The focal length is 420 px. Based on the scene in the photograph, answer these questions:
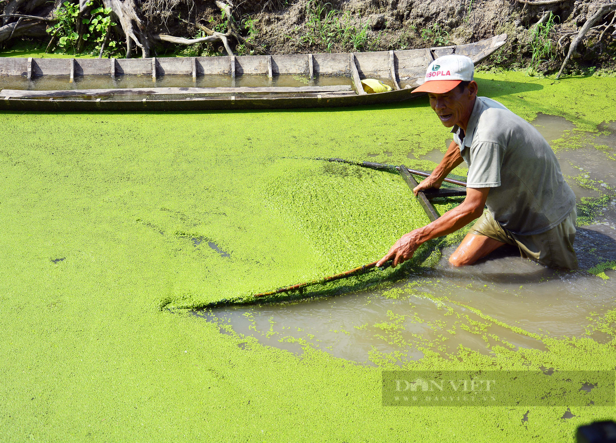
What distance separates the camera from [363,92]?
4598mm

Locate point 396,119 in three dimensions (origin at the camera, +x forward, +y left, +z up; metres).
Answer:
(4.12, -0.87, 1.00)

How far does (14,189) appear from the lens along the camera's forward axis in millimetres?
2947

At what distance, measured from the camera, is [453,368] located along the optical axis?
67.7 inches

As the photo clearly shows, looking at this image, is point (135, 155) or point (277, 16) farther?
point (277, 16)

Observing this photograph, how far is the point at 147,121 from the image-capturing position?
4074 mm

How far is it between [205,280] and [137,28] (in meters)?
5.35

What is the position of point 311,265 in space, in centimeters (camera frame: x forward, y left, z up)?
(225, -2, -24)

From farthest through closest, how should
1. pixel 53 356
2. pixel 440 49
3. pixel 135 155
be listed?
pixel 440 49
pixel 135 155
pixel 53 356

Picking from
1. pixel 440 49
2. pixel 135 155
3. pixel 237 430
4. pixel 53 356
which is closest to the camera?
pixel 237 430

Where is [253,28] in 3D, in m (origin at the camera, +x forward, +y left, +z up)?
(6.30, 0.81, 2.89)

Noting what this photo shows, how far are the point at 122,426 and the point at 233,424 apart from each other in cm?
40

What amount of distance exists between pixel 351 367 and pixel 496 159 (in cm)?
105

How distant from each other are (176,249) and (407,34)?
516 cm

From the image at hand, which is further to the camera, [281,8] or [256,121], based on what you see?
[281,8]

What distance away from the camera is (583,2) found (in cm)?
549

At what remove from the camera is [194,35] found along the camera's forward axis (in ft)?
21.4

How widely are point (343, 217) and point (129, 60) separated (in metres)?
4.14

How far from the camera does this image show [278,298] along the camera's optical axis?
2.07 metres

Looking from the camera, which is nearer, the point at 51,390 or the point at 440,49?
the point at 51,390

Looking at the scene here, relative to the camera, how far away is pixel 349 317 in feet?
6.53

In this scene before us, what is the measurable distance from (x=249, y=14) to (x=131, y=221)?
4941 millimetres

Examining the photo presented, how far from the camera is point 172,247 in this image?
2.41m
